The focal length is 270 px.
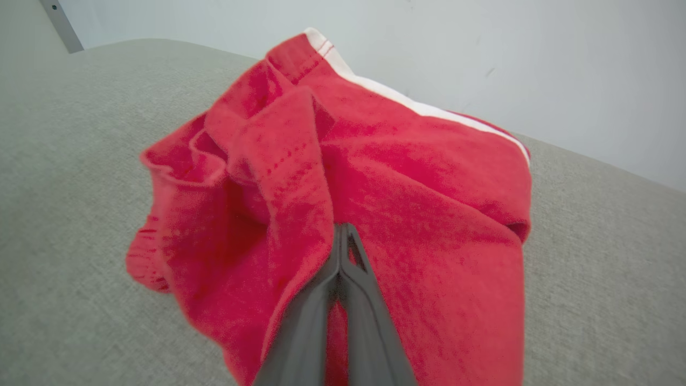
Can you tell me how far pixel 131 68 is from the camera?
276 mm

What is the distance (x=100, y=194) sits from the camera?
152 mm

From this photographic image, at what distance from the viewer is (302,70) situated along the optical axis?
5.21 inches

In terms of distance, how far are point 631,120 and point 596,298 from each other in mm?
348

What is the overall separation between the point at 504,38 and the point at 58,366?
501mm

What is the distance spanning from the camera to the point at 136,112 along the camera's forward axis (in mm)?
211

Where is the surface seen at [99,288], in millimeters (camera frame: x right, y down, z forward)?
(-112, 44, 118)

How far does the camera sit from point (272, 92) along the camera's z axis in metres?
0.130

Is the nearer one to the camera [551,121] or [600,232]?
[600,232]

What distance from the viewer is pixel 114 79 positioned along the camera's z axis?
0.254 metres

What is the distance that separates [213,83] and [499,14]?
1.191 ft

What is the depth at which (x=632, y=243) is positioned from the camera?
0.536ft

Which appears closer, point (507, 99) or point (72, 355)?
point (72, 355)

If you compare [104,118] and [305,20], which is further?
[305,20]

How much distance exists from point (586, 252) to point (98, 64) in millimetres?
473

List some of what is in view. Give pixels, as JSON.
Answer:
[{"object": "garment", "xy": [417, 183]}]

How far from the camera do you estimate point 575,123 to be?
36.5 cm

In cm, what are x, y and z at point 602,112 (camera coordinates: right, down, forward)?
(34.6, -10.7, 34.1)
